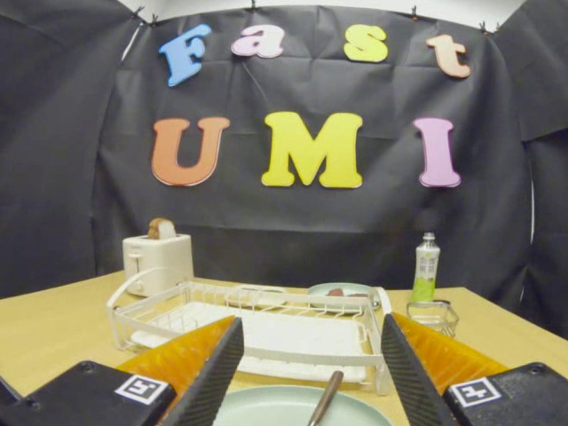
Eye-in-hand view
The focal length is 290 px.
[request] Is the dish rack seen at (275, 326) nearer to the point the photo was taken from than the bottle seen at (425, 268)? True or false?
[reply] True.
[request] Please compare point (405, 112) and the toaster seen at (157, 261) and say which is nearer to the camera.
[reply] The toaster seen at (157, 261) is closer.
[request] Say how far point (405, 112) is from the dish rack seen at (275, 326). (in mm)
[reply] 896 mm
